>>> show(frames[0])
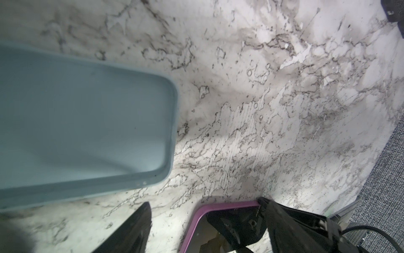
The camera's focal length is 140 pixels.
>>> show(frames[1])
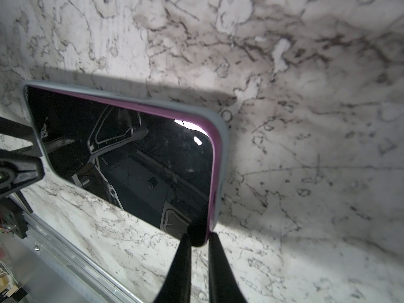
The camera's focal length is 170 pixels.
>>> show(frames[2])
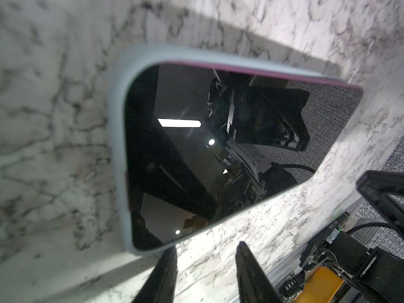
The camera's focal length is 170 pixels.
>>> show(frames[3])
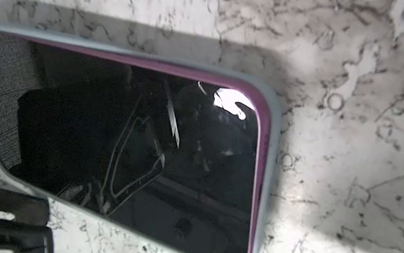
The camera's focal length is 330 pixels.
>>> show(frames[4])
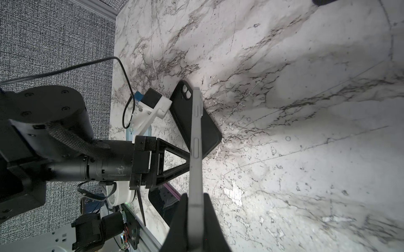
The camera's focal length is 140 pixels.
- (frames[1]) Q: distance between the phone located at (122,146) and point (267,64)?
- That's roughly 85mm.
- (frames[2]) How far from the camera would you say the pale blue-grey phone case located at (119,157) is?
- Looks like 56mm.
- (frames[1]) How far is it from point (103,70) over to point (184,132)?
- 64mm or so.
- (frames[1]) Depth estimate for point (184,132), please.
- The camera is 79mm from point (184,132).
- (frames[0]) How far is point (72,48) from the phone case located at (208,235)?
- It's about 181mm.
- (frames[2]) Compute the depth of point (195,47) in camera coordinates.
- 57mm.
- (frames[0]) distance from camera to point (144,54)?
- Point (144,54) sits about 84mm away.
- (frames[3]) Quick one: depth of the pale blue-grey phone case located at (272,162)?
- I'd say 115mm.
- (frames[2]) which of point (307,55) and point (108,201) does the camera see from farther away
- Point (307,55), it's more distant.
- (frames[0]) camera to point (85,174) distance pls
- Maybe 89mm.
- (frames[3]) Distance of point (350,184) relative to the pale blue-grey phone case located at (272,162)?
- Roughly 28mm.
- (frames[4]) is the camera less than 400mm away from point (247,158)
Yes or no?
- yes
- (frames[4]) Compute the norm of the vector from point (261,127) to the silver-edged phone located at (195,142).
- Best guess: 128mm.
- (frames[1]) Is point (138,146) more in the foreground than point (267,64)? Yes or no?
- no
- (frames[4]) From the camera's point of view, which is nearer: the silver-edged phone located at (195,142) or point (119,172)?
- It's the silver-edged phone located at (195,142).
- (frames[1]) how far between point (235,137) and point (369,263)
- I'd say 81mm.
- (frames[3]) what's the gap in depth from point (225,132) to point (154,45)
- 21mm.
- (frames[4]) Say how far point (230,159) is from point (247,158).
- 29mm or so.
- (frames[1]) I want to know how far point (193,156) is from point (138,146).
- Approximately 33mm.
